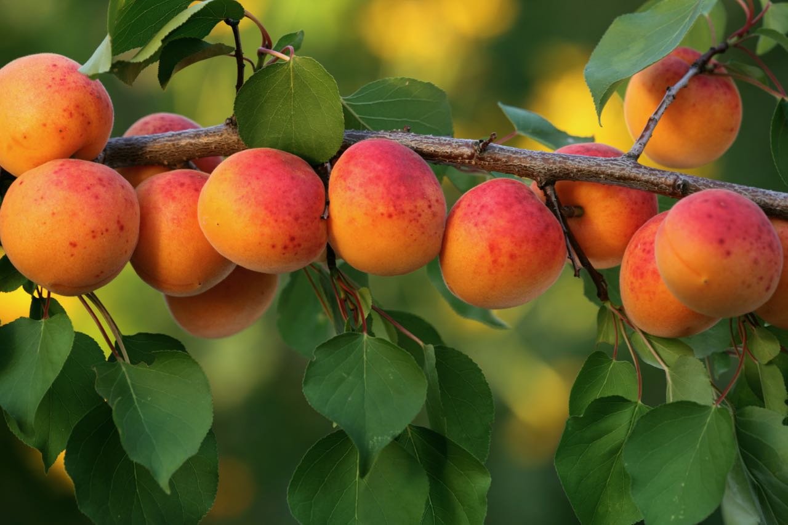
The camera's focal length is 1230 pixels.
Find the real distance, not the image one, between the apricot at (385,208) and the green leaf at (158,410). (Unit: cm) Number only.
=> 11.3
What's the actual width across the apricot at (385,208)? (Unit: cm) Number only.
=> 4.5
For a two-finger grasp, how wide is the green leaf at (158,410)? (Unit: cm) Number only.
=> 4.8
